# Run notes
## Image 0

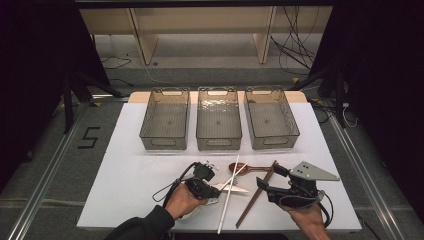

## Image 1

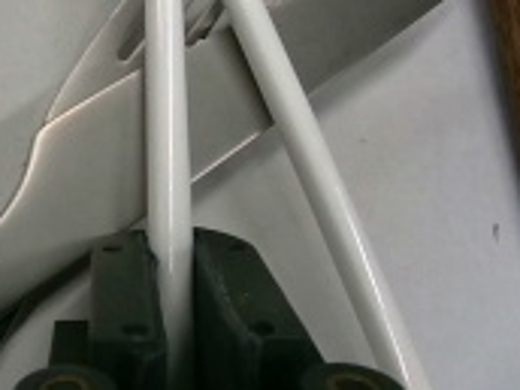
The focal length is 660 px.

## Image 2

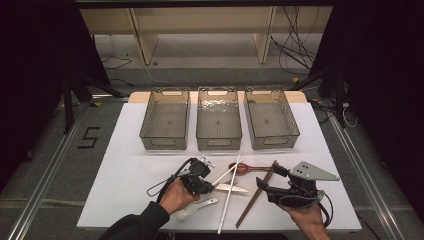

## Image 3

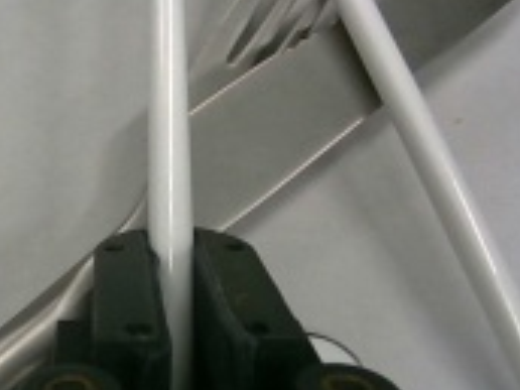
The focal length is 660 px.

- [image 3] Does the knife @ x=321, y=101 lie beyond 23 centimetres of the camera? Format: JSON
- {"estimate": false}
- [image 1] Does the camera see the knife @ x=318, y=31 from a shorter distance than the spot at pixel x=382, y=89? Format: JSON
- {"estimate": true}
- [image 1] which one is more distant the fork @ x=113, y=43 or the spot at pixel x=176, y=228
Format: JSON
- {"estimate": "fork @ x=113, y=43"}
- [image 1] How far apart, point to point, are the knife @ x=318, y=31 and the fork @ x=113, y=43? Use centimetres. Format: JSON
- {"estimate_cm": 3.7}
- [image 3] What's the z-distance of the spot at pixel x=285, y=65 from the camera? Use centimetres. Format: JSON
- {"estimate_cm": 12.7}
